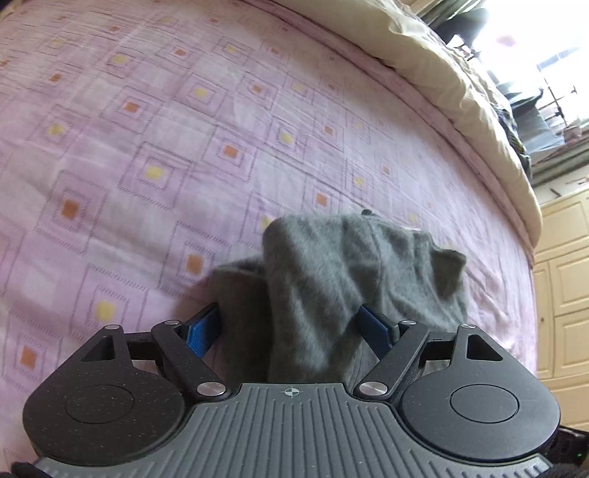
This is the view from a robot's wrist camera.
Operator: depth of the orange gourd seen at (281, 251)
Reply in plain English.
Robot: I'd need a view that shows the orange gourd, and this one doesn't.
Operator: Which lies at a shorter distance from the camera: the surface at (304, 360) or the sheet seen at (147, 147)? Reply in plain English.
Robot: It's the surface at (304, 360).
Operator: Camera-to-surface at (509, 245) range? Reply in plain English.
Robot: Approximately 53.7cm.
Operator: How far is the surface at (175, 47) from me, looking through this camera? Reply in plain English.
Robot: Looks like 18.3cm.
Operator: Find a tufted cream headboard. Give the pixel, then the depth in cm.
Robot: I don't see any tufted cream headboard in this image.
